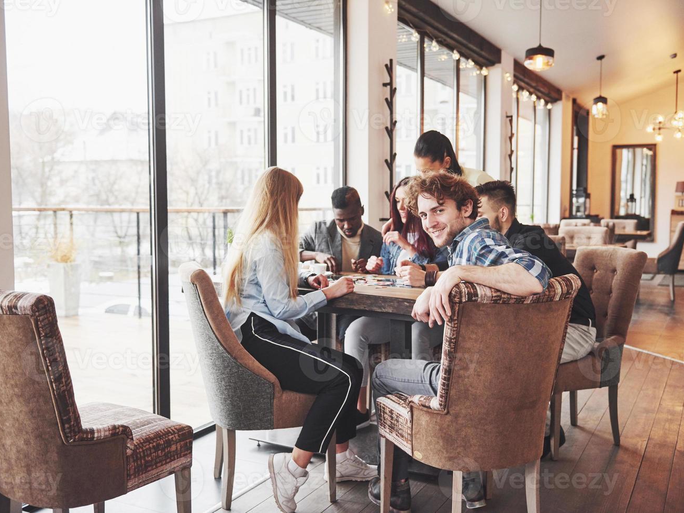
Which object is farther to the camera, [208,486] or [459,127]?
[459,127]

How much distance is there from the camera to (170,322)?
334 cm

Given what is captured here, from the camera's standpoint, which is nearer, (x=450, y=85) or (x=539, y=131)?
(x=450, y=85)

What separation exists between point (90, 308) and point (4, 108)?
1.36m

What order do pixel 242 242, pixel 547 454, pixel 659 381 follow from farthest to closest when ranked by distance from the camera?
pixel 659 381 > pixel 547 454 > pixel 242 242

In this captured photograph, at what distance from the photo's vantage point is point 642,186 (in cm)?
1213

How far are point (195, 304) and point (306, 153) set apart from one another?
2.51m

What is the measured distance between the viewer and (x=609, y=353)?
2830mm

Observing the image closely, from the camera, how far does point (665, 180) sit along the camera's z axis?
11.8 metres

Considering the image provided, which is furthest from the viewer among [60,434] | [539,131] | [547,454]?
[539,131]

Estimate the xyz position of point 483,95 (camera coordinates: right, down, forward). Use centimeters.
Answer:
(179, -204, 772)

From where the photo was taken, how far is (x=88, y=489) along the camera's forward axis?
65.7 inches

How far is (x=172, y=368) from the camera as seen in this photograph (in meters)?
3.75

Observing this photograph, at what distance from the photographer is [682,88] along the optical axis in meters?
11.5

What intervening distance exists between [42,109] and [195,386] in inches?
69.7

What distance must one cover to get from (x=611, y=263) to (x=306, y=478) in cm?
192

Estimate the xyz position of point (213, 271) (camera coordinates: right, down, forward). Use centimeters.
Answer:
(-82, 10, 396)

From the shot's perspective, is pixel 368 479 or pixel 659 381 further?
pixel 659 381

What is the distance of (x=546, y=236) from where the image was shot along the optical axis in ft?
8.97

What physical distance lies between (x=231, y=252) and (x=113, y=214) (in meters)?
1.04

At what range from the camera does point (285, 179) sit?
7.98 feet

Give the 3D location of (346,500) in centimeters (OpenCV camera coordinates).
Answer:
(2, 97, 244)

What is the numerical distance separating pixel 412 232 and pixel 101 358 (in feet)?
5.93
